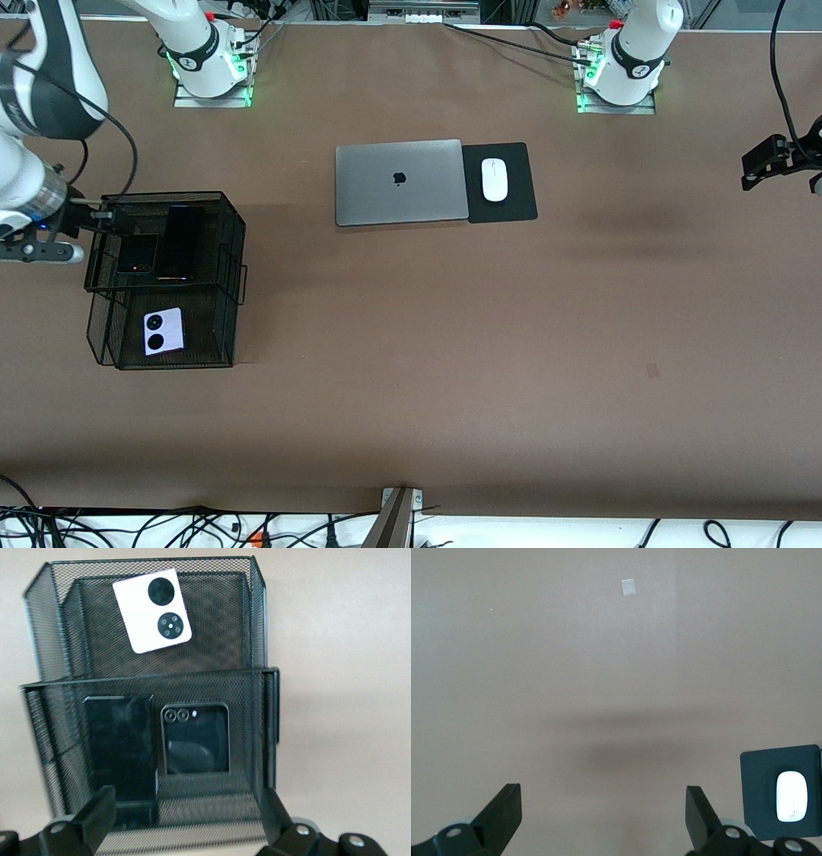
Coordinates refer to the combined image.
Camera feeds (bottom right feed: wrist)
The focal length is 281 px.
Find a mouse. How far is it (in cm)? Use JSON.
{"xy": [793, 796], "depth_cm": 57.2}
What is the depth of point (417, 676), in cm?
58.4
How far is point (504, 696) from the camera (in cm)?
58.3
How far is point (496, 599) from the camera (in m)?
0.56
